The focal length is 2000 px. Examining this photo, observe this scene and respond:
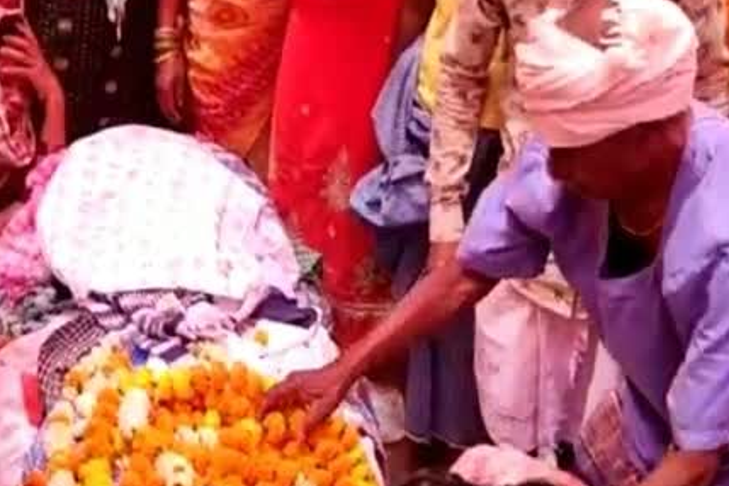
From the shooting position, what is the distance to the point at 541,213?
2.58m

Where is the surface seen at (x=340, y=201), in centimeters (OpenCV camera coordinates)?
(-5, -8, 391)

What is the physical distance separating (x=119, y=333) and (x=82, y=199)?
1.07ft

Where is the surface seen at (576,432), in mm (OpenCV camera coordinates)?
(359, 321, 3418)

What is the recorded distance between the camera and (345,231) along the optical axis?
3.91 m

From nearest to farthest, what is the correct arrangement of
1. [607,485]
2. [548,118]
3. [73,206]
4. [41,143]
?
[548,118] → [607,485] → [73,206] → [41,143]

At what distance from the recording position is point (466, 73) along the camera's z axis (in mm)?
3344

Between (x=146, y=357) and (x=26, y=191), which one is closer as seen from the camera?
(x=146, y=357)

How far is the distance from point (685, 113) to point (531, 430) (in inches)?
48.9

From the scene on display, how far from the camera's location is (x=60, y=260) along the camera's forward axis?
3.22m

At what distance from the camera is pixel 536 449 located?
3541 millimetres

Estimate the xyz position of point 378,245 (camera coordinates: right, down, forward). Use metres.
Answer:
(0.03, 0.00, 3.87)

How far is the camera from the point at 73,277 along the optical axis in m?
3.19

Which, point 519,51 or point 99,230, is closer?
point 519,51

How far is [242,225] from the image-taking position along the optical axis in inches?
133

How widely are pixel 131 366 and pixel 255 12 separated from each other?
1246 mm

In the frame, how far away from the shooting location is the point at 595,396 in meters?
3.34

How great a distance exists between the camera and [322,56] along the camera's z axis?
3.89 m

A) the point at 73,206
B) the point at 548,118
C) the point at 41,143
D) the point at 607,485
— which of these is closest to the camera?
the point at 548,118

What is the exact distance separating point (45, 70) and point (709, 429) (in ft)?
6.42

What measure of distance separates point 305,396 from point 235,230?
2.11 feet

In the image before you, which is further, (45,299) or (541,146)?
(45,299)

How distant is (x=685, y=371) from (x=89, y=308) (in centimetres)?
112
